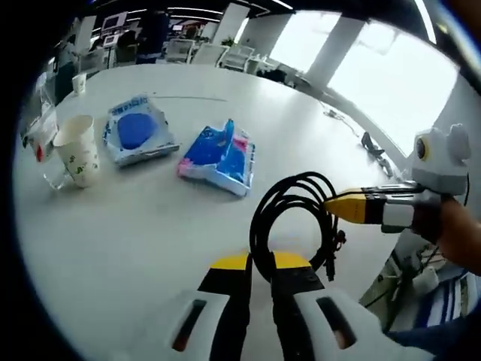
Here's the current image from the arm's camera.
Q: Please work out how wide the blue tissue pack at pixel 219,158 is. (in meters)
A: about 0.111 m
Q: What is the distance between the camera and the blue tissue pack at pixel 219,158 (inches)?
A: about 8.2 in
